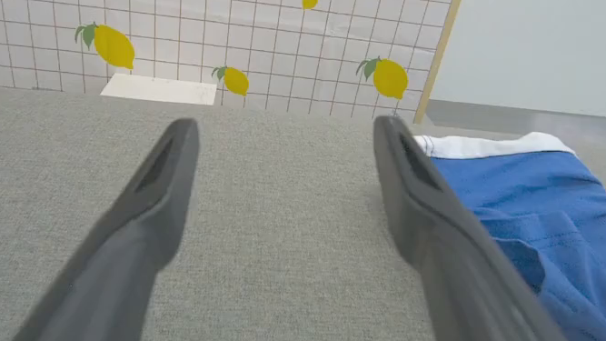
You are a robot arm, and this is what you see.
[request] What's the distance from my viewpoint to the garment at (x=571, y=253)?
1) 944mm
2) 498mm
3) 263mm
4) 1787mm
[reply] 3) 263mm
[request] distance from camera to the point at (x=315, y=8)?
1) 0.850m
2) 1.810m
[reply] 1) 0.850m
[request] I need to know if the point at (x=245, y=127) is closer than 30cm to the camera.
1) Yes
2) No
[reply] 2) No
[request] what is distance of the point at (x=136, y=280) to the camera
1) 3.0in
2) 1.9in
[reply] 1) 3.0in
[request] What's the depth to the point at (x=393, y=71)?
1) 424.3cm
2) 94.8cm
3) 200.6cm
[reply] 2) 94.8cm
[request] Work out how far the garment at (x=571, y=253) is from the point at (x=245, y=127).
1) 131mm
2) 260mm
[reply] 2) 260mm
